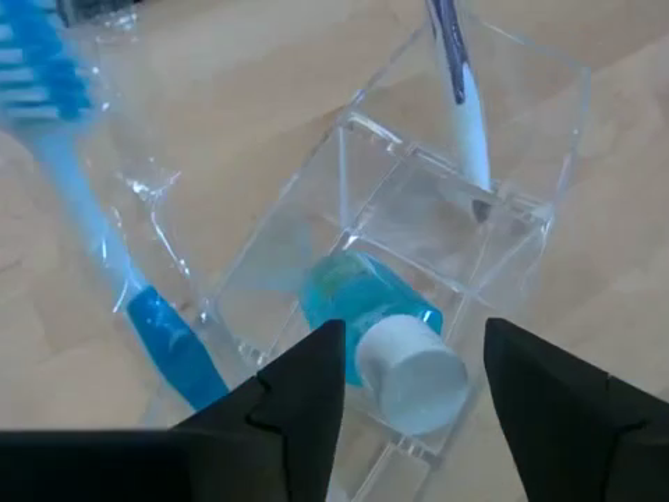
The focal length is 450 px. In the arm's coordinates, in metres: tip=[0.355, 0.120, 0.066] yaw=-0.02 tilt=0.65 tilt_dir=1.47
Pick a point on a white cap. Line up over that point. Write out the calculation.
White cap: pixel (413, 371)
Where the gripper would land: (413, 334)
Gap right in the picture ≈ -0.001 m
Gap up in the picture ≈ -0.009 m
Picture right, in the arm's axes = (cos(yaw), sin(yaw)) = (cos(-0.02), sin(-0.02)) = (1.000, -0.020)
Picture up, in the arm's axes = (-sin(yaw), cos(yaw)) = (0.020, 1.000)
Move = gap right * picture right + gap up * picture up = -0.001 * (1.000, -0.020) + (-0.009) * (0.020, 1.000) = (-0.001, -0.009) m
Target = tip + move = (0.355, 0.120) + (-0.001, -0.009) = (0.354, 0.111) m
Length of the move = sqrt((-0.001)^2 + (-0.009)^2) = 0.009 m
Already lined up (within 0.02 m)? 0.009 < 0.02, so yes
